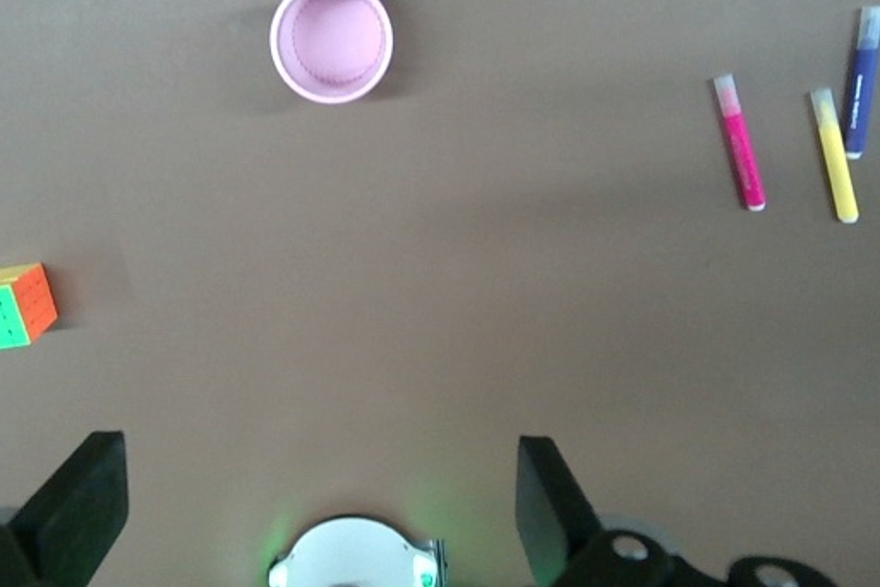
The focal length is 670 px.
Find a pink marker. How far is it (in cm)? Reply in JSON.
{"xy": [738, 139], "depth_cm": 59.1}
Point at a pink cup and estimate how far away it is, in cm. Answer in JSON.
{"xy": [333, 42], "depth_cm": 57.2}
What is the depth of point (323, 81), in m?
0.57
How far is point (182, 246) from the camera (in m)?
0.63
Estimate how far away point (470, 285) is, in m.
0.64
